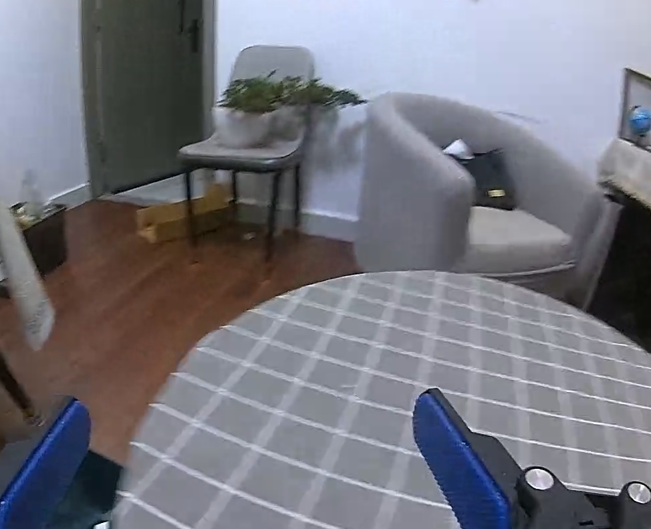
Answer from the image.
For this image, determine the depth of the point at (220, 117). [metres] Digits only.
Answer: 1.37
please estimate depth for the point at (560, 241)
[metres] Digits only.
Answer: 1.11
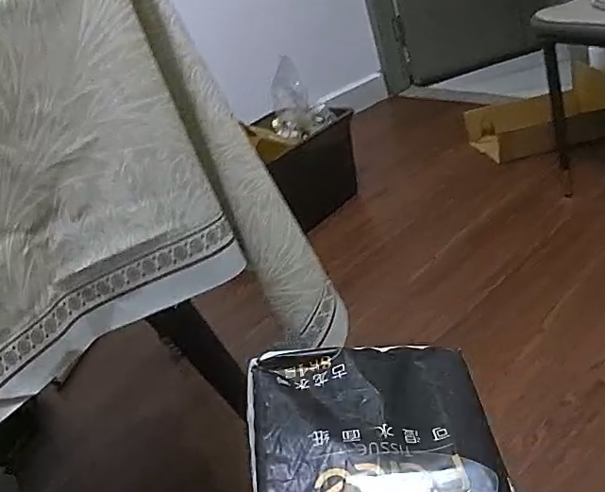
For this image, determine the depth of the point at (351, 15). [metres] Digits only.
Answer: 2.09
please estimate depth for the point at (423, 420)
[metres] Digits only.
Answer: 0.12
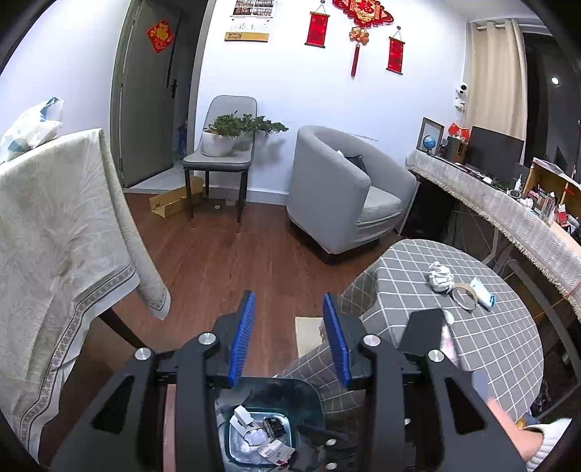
For this image, determine the depth of the point at (306, 147). [metres] Digits only.
Answer: 1.10
please estimate depth for the point at (379, 296)
[metres] Digits only.
Answer: 0.31
